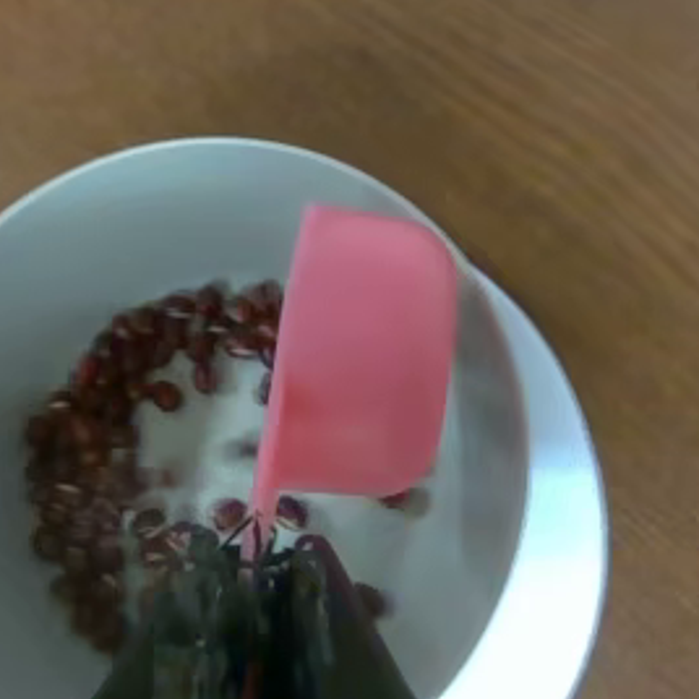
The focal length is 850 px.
<question>Sliding the bowl at x=170, y=215 straight sideways out of the frame, which way is the shorter trip, left or right?</question>
<answer>Left.</answer>
<question>In a horizontally flipped, selfie-style version of this photo, is the bowl at x=170, y=215 on the right or left?</question>
<answer>Right.</answer>
